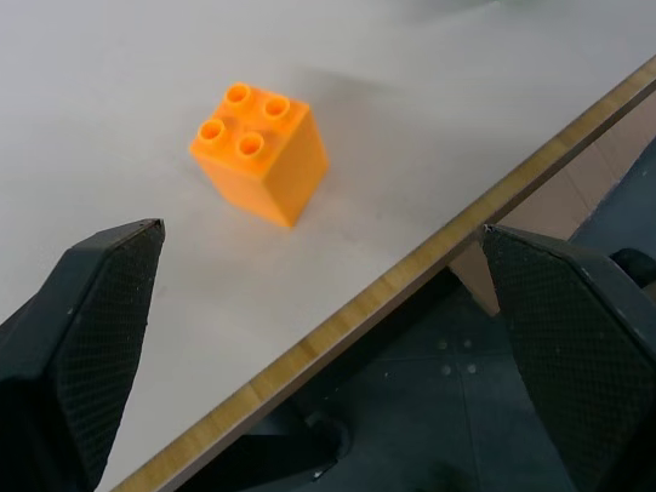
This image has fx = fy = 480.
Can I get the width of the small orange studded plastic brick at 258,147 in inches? Best guess: 1.9 inches.
